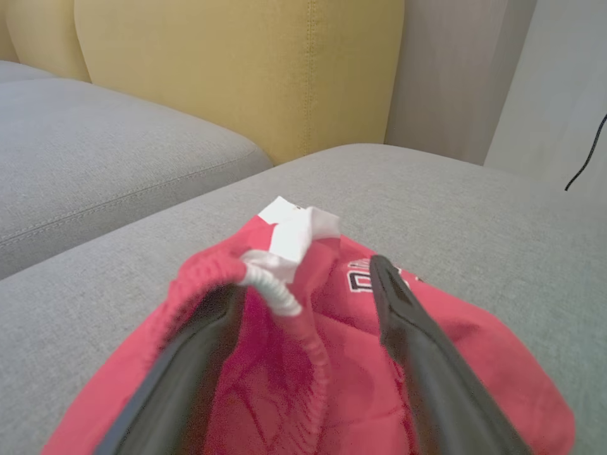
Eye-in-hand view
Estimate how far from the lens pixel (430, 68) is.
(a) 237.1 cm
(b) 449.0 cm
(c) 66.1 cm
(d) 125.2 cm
c

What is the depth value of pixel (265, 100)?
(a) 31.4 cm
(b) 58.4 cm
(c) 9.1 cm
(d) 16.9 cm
b

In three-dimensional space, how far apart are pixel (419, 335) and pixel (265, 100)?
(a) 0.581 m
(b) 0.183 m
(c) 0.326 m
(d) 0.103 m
a

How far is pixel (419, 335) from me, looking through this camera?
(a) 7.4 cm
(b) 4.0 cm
a

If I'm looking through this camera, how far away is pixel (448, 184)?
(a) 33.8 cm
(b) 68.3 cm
a

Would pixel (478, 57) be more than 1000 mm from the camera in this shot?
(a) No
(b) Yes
a

